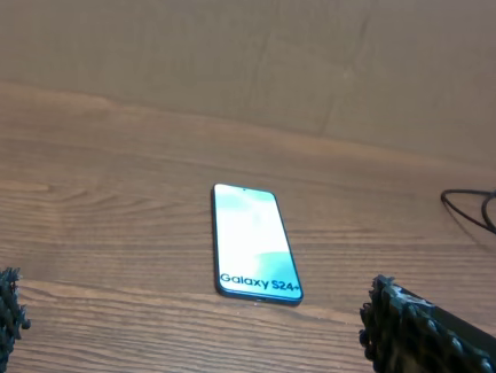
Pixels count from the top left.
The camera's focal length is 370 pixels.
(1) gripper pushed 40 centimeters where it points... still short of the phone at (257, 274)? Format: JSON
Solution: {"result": false}
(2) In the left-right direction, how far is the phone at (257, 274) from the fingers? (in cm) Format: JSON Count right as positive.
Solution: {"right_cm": 5.1}
